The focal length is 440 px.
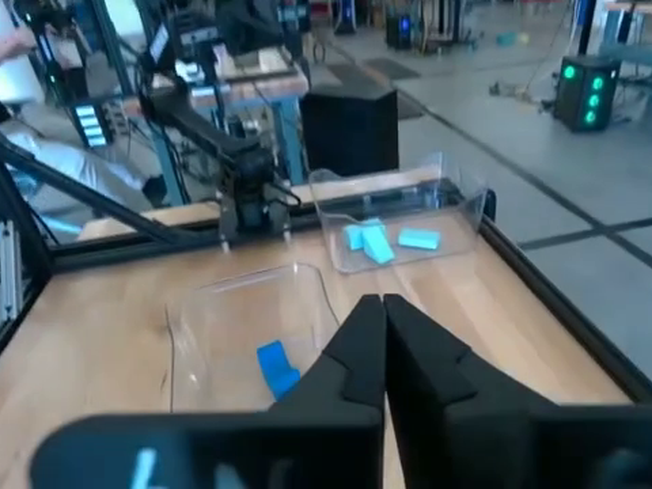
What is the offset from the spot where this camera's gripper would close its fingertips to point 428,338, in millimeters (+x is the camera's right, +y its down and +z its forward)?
(4, -1, -30)

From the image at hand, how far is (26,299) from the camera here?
69.3cm

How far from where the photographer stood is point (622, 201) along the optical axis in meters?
2.255

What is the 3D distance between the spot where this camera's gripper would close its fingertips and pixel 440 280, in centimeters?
54.5

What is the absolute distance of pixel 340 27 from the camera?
17.623ft

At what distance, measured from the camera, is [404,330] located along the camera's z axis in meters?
0.083

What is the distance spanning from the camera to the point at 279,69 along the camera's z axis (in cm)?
176.7

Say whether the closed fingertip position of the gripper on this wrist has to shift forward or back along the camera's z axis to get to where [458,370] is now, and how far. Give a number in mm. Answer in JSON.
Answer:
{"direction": "back", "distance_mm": 43}

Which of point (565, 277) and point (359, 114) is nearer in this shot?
point (565, 277)

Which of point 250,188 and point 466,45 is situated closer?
point 250,188

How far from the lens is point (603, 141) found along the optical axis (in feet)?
9.446

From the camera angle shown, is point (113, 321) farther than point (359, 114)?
No

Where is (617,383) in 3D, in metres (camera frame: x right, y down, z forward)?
(0.311, 0.148, 0.451)

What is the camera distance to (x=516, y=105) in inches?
143.03

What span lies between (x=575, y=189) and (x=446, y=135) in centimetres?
108.4

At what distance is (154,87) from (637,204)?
7.889 ft

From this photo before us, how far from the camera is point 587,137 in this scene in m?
2.962

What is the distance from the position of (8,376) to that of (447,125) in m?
3.293

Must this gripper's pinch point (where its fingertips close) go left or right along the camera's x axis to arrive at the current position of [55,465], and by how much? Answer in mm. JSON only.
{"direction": "left", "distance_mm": 37}

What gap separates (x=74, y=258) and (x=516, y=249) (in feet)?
2.360

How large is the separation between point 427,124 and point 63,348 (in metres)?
3.245

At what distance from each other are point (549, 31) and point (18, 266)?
5559 mm

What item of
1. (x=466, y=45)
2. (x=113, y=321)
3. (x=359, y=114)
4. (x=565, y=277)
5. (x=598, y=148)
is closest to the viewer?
(x=113, y=321)

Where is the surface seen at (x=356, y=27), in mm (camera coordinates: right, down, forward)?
(388, -2712, 5450)

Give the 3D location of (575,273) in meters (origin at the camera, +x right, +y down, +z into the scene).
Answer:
(1.045, 0.122, 1.788)

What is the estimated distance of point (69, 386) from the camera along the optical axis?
53.6cm

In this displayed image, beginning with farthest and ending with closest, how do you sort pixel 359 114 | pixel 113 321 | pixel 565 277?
pixel 359 114, pixel 565 277, pixel 113 321
